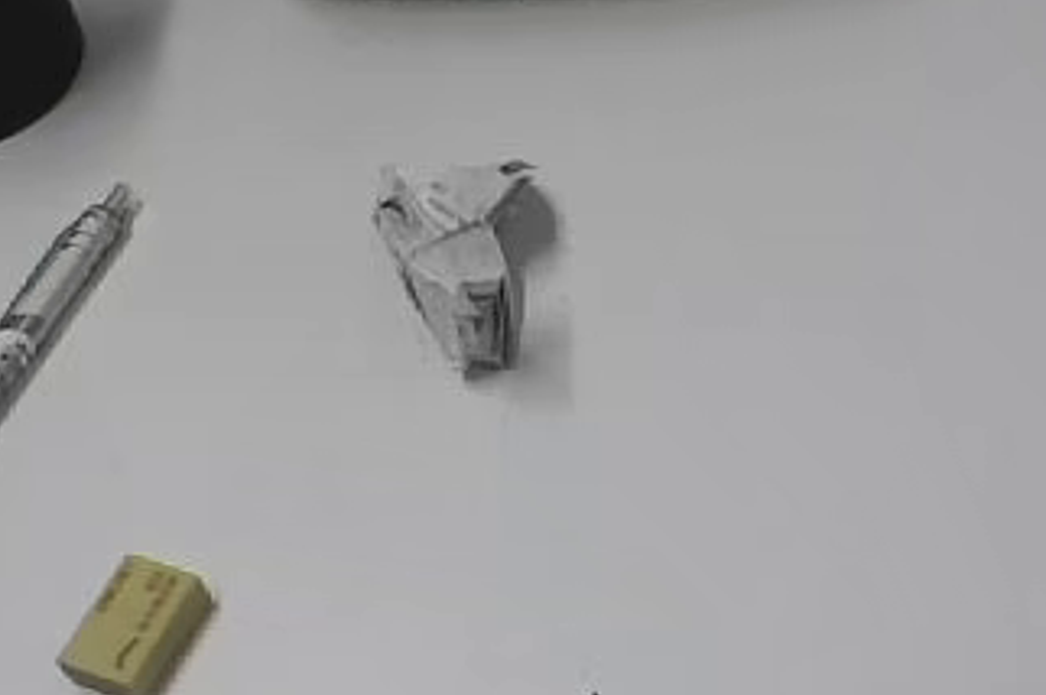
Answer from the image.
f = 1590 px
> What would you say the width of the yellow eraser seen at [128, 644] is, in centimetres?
About 2.3 centimetres.
